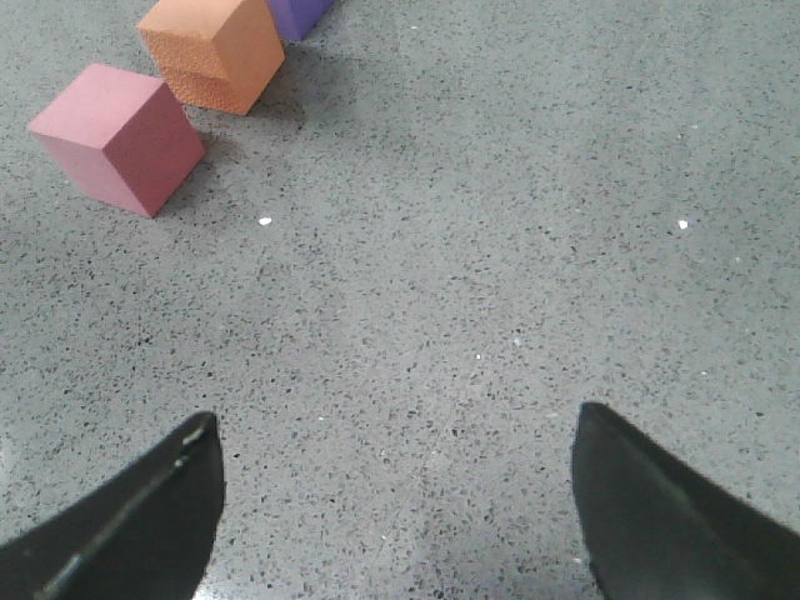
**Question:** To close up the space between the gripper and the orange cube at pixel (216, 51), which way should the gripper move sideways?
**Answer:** Left.

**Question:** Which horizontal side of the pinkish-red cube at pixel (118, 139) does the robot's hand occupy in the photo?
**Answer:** Right.

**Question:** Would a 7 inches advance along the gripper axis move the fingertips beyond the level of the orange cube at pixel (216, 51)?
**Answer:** No.

